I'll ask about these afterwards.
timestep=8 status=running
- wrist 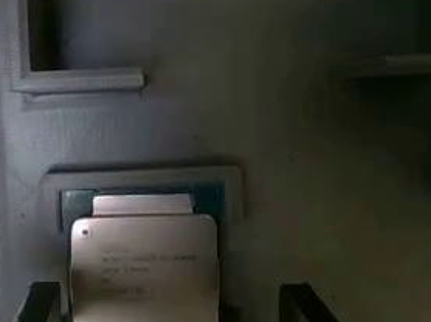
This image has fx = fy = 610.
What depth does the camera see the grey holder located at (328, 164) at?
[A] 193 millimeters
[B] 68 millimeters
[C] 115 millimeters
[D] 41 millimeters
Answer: [A] 193 millimeters
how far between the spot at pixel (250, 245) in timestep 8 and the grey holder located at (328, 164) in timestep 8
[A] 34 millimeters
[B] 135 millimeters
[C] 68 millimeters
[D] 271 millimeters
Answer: [A] 34 millimeters
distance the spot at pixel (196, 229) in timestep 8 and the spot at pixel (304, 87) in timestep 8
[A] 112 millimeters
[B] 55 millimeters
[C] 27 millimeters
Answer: [B] 55 millimeters
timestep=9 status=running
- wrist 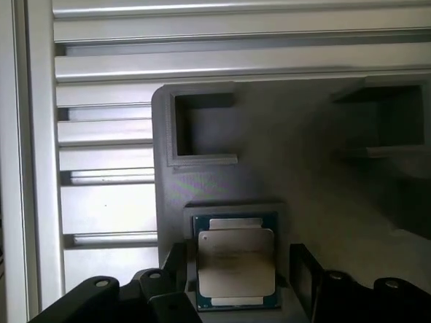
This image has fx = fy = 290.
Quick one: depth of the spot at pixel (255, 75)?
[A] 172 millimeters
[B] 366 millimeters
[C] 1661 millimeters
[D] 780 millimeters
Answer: [A] 172 millimeters
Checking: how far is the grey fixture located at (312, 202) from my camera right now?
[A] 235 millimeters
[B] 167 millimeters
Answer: [B] 167 millimeters
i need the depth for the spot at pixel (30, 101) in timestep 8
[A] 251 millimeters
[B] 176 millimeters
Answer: [B] 176 millimeters
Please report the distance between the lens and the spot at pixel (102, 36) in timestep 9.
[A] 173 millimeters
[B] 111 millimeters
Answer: [A] 173 millimeters
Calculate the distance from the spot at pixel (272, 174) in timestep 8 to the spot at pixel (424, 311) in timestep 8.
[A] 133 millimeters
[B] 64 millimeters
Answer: [B] 64 millimeters
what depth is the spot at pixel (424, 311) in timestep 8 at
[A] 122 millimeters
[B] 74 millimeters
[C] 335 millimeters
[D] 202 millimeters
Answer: [D] 202 millimeters
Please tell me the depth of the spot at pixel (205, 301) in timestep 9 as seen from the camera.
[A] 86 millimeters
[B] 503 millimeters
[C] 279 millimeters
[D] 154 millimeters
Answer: [D] 154 millimeters
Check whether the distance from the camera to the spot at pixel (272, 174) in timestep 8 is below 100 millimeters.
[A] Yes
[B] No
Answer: [B] No
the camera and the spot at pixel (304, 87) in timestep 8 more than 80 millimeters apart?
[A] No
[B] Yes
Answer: [B] Yes
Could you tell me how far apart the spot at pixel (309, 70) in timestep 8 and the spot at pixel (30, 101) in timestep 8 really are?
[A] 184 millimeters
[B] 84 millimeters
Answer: [B] 84 millimeters
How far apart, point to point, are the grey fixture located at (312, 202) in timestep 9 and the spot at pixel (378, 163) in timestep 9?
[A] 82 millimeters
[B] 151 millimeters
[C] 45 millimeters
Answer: [C] 45 millimeters
